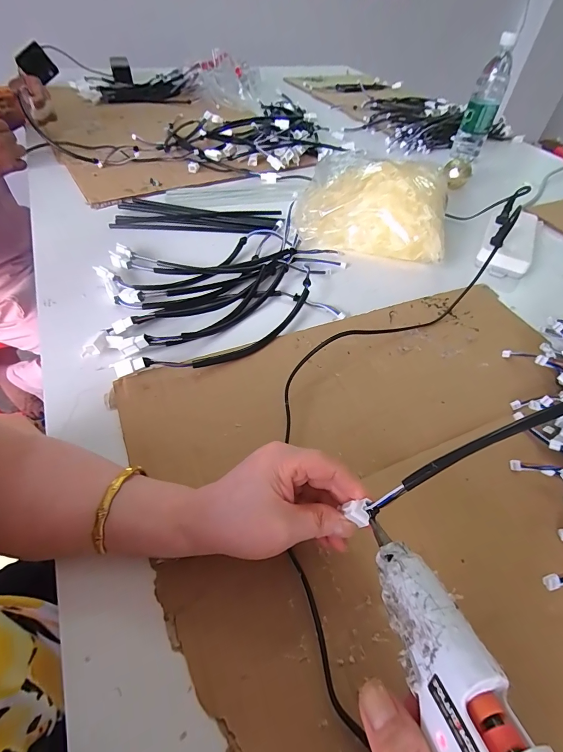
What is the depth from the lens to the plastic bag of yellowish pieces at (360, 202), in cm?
57.3
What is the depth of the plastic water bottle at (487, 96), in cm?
78.9
